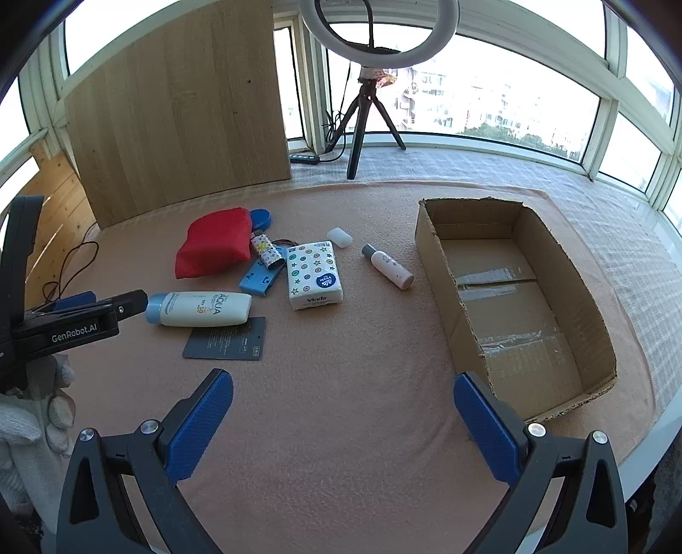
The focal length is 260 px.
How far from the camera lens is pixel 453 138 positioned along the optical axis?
0.54 meters

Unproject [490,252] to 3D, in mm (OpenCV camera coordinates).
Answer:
(196, -57, 307)

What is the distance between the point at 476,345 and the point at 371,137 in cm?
54.0

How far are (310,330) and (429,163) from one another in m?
0.44

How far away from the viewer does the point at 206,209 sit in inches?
16.68

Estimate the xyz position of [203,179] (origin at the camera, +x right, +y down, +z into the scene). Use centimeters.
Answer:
(-27.3, -23.0, 43.1)

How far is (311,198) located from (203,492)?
42.2cm

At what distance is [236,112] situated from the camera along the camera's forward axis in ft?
1.16

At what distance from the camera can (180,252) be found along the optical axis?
28.7cm

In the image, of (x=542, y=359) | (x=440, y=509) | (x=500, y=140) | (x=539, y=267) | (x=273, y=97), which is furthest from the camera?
(x=500, y=140)

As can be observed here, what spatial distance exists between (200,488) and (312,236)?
1.070ft

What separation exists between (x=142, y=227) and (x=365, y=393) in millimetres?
533

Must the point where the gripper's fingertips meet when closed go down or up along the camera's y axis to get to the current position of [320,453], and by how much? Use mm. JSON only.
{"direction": "down", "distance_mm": 96}

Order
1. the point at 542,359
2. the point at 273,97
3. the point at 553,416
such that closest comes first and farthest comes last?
the point at 553,416, the point at 542,359, the point at 273,97

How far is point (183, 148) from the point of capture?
380mm

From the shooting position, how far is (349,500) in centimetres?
16.7

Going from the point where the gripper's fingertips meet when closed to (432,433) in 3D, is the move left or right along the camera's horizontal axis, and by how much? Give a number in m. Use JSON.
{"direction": "right", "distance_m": 0.076}

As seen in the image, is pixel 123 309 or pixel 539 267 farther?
pixel 539 267

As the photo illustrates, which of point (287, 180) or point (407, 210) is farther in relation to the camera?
point (287, 180)

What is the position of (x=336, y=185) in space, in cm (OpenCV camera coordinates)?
(-0.9, -18.8, 42.1)

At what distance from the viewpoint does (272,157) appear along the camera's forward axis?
42.2cm

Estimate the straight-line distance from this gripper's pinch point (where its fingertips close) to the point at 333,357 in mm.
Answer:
120

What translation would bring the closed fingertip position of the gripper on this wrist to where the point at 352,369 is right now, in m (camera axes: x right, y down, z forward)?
(0.009, 0.031, 0.109)

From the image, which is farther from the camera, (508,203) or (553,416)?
(508,203)

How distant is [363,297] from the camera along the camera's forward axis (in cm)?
28.6

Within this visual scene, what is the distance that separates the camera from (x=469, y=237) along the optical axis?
32.2cm

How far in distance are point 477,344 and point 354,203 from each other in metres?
0.29
